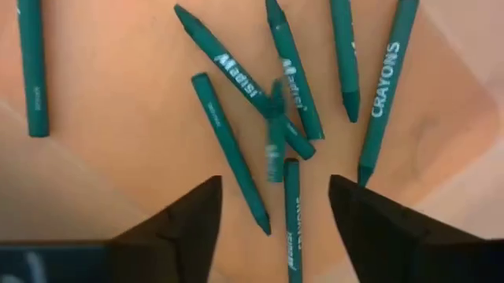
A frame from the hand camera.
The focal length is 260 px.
**What's the approach distance from the fingertips to the green crayon at 277,20 in millimetres? A rough figure will do. Return JSON.**
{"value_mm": 17}

**What's the approach distance from the fingertips to the green pen at 201,83 in millimetres? A rough figure will do. Return JSON.**
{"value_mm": 17}

**What's the approach distance from the fingertips to the teal crayon at 39,133 in millimetres? A rough figure will do. Return JSON.**
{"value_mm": 18}

**The teal crayon at 39,133 left of the gripper? Return JSON.**
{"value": true}

